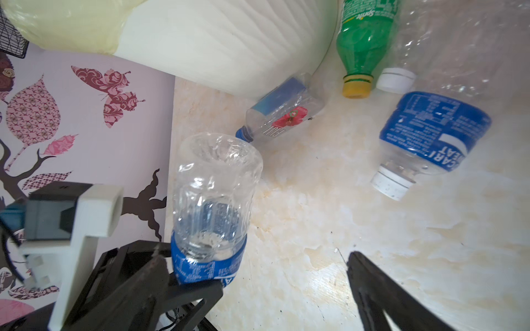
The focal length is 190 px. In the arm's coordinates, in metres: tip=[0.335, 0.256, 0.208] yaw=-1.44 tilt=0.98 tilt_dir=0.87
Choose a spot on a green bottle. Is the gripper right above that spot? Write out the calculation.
Green bottle: pixel (368, 16)
Spot straight below the gripper: (365, 222)
Offset right in the picture ~ 0.041 m
Offset up in the picture ~ 0.200 m
Picture right, in the arm's axes = (cos(yaw), sin(yaw)) = (cos(-1.44), sin(-1.44)) = (0.130, -0.991)
Picture up, in the arm's axes = (-sin(yaw), cos(yaw)) = (0.991, 0.130)
Move = offset right * picture right + offset up * picture up = 0.041 * (0.130, -0.991) + 0.200 * (0.991, 0.130) = (0.204, -0.015) m
Goal = tip + move = (0.335, 0.256) + (0.204, -0.015) = (0.539, 0.241) m
Distance to move = sqrt(0.204**2 + (-0.015)**2) = 0.205 m
Lined up (within 0.02 m)? 0.205 >= 0.02, so no
